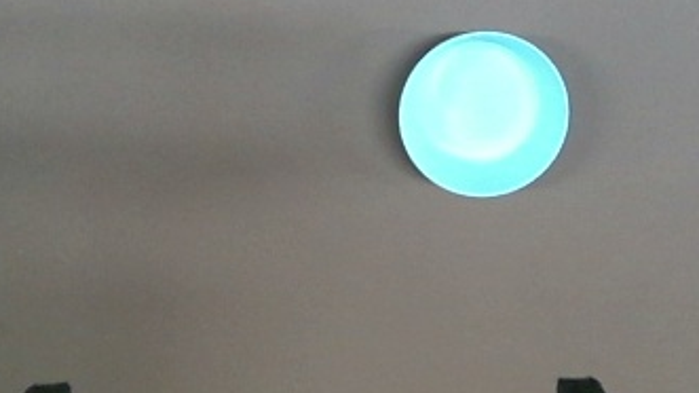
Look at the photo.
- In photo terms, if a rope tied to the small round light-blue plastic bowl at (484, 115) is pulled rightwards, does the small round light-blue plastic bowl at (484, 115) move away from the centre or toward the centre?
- away from the centre
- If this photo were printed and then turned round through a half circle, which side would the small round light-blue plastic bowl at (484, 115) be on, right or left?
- left
